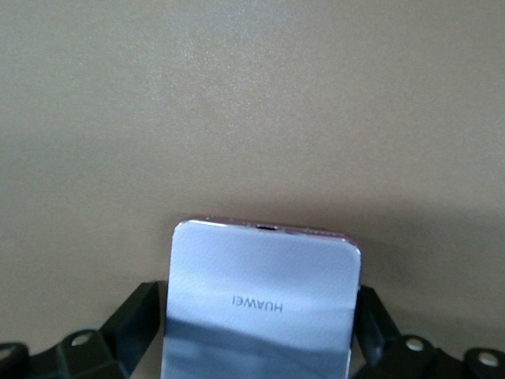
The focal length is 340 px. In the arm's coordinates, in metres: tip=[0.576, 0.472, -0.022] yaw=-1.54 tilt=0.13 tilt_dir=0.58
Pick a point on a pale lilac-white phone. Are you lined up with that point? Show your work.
Pale lilac-white phone: at (263, 310)
Going straight down, the gripper lands at: (259, 293)
Gap right in the picture ≈ 0.006 m
Gap up in the picture ≈ 0.008 m (measured in the arm's xy plane; from this camera angle, the point appears below the landing spot)
Picture right, in the arm's axes = (cos(yaw), sin(yaw)) = (cos(-1.54), sin(-1.54)) = (0.031, -1.000)
Picture up, in the arm's axes = (-sin(yaw), cos(yaw)) = (1.000, 0.031)
Move = gap right × picture right + gap up × picture up = 0.006 × (0.031, -1.000) + 0.008 × (1.000, 0.031) = (0.008, -0.006) m
Goal = tip + move = (0.576, 0.472) + (0.008, -0.006) = (0.584, 0.466) m
Distance to move = √(0.008² + (-0.006)²) = 0.010 m
Lined up (within 0.02 m)? 0.010 < 0.02, so yes
